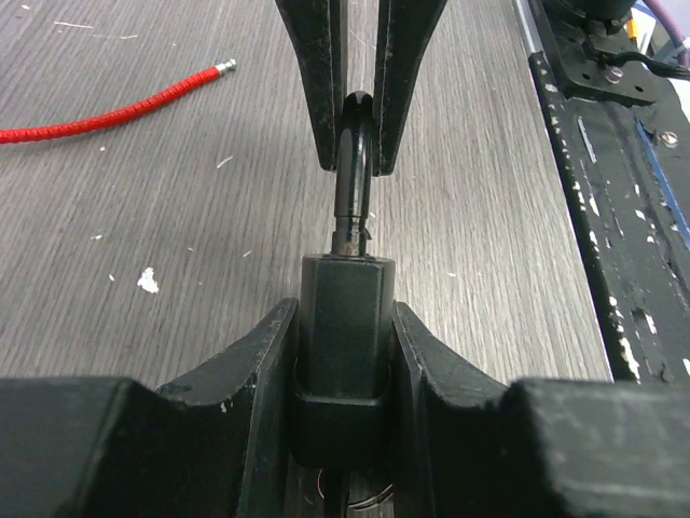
Tell me the distance from the viewpoint to the surface at x=509, y=257. (in cm) Roughly is fine. Use a full sentence.
The depth of the surface at x=509, y=257 is 20 cm.
Find the distance between the surface at x=308, y=416 and the camera. (in cm) Roughly is fine. Use a full sentence.
The camera is separated from the surface at x=308, y=416 by 9 cm.
Camera-to-surface at x=507, y=367 range, in cm? Roughly is fine. Use a full sentence.
The depth of the surface at x=507, y=367 is 17 cm.
How far does the camera sit from the surface at x=561, y=75, in cm? Roughly is fine. Use a full sentence.
From the lens, the surface at x=561, y=75 is about 28 cm away.
